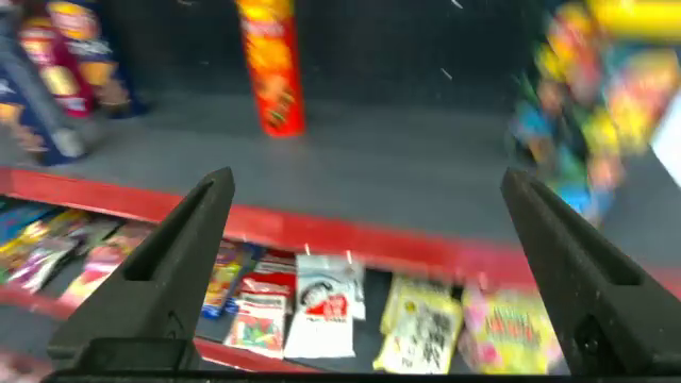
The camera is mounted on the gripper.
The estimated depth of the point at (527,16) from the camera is 482 mm.
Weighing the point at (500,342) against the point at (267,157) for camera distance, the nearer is the point at (267,157).
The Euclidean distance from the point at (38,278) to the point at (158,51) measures 636 mm.
